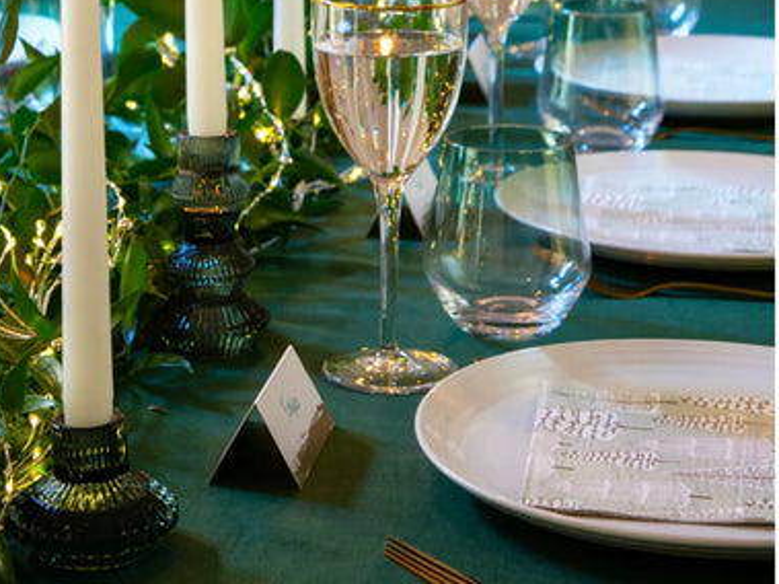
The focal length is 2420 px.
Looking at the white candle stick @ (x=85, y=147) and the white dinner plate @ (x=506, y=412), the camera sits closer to the white candle stick.
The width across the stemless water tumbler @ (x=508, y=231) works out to 0.08m.
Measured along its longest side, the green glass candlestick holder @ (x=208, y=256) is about 0.12m.
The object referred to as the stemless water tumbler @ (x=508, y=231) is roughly 0.11m long.
